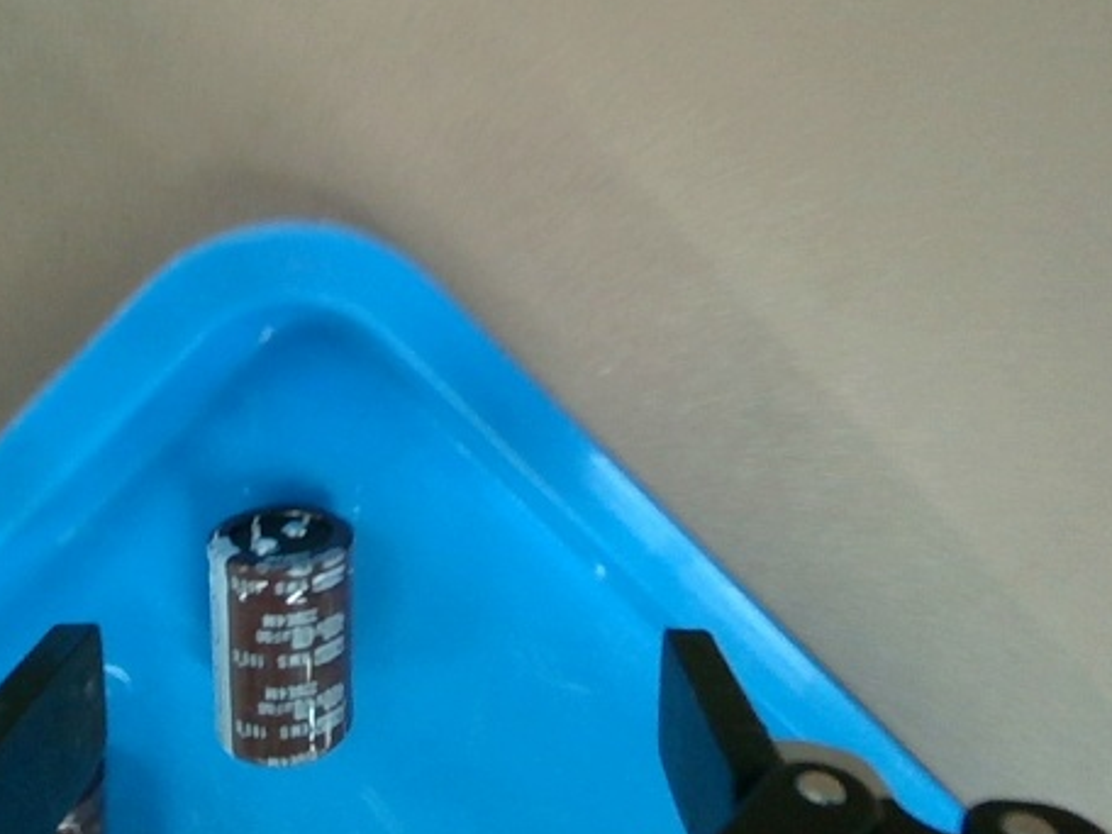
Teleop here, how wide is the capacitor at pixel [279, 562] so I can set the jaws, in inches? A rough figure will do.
1 in
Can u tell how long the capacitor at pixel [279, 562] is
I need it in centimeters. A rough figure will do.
5 cm
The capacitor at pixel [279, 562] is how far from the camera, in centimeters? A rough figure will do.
18 cm
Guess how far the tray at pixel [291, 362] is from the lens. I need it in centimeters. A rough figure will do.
20 cm
